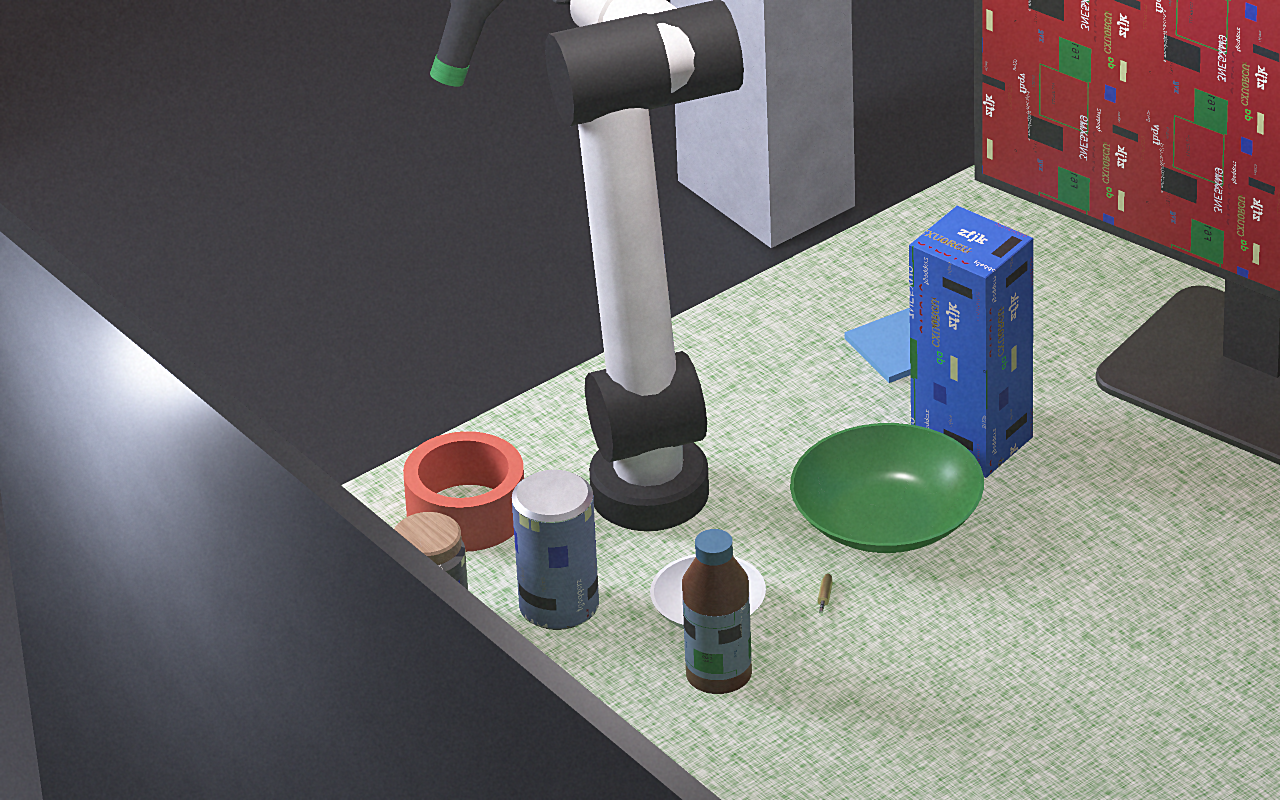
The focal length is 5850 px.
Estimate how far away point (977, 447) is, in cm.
490.2
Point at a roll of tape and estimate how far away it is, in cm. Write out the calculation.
Pixel: (466, 468)
Opposite edges: (404, 479), (511, 498)
Size in the image = √((511 − 404)² + (498 − 479)²) = 109 px
True size ≈ 9.3 cm
Distance = focal length × true size / size in the image = 5850 × 9.3 / 109 = 499.1 cm
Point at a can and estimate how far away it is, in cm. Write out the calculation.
Pixel: (555, 549)
Opposite edges: (551, 470), (560, 629)
Size in the image = √((560 − 551)² + (629 − 470)²) = 159 px
True size ≈ 13.4 cm
Distance = focal length × true size / size in the image = 5850 × 13.4 / 159 = 493.0 cm
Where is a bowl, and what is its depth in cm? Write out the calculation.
Pixel: (887, 486)
Opposite edges: (790, 488), (983, 488)
Size in the image = 983 − 790 = 193 px
True size ≈ 16.0 cm
Distance = focal length × true size / size in the image = 5850 × 16.0 / 193 = 485.0 cm
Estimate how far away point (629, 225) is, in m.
4.746
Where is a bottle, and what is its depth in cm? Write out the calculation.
Pixel: (716, 616)
Opposite edges: (683, 612), (749, 610)
Size in the image = √((749 − 683)² + (612 − 610)²) = 66 px
True size ≈ 5.3 cm
Distance = focal length × true size / size in the image = 5850 × 5.3 / 66 = 469.8 cm
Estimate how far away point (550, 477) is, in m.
4.746
